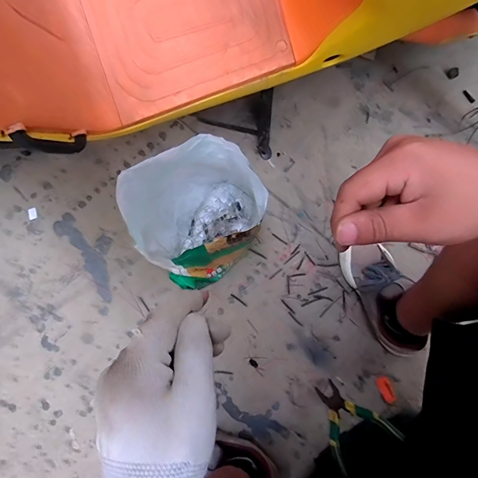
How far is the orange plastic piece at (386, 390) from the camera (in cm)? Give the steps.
Edge pixels: (380, 375), (392, 404)
True span ~ 6.5 cm
Apparent span = sqrt((392 - 380)**2 + (404 - 375)**2) = 31 px
Focal length ~ 350 px
Depth = focal length * true span / apparent span = 350 * 6.5 / 31 = 73.4 cm
